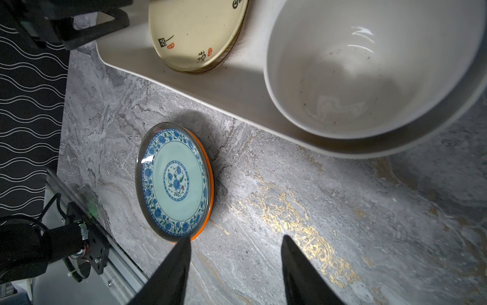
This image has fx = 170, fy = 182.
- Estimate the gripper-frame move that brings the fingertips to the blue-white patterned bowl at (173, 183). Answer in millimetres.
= 88 to the left / 69 down / 141 forward
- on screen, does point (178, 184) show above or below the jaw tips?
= above
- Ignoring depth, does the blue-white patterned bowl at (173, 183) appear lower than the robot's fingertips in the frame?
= no
